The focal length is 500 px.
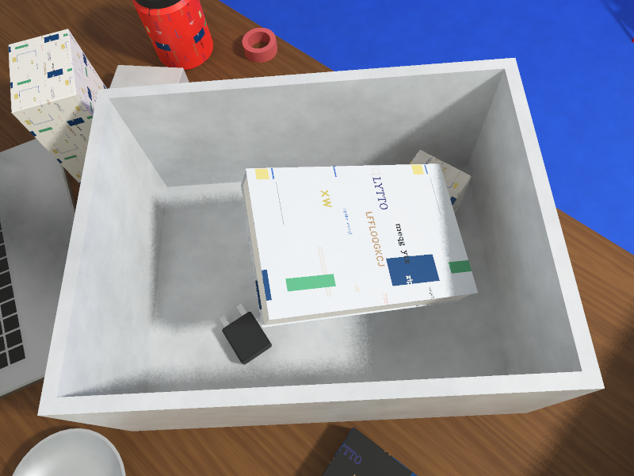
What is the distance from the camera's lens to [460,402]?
38.8cm

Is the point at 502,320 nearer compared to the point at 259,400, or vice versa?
the point at 259,400

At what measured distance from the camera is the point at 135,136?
0.54 m

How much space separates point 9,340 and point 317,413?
363 millimetres

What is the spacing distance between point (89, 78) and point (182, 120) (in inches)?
5.79

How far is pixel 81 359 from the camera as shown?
0.40 meters

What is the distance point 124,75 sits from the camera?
67.7cm

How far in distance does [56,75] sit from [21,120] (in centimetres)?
5.8

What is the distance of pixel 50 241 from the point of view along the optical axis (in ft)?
1.97

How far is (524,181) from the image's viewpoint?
434 mm

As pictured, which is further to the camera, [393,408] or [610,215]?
[610,215]

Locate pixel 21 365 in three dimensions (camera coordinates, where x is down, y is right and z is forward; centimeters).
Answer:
(13.7, -31.8, 53.8)

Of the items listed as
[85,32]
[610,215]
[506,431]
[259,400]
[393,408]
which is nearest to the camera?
[259,400]

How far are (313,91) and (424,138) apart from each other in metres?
0.15

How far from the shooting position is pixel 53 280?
1.895 feet

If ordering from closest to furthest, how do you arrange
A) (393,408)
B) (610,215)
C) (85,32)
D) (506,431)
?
(393,408)
(506,431)
(85,32)
(610,215)

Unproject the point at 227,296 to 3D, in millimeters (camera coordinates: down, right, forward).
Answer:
(66, -102, 565)

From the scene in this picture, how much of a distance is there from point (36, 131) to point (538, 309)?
52.8 cm

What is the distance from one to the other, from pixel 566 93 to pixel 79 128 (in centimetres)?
151.2

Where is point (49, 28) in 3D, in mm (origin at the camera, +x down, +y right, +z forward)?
(-323, -412, 769)

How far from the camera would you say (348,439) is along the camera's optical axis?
0.47 metres

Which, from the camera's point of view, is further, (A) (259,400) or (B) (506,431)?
(B) (506,431)

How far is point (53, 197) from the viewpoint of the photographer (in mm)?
625
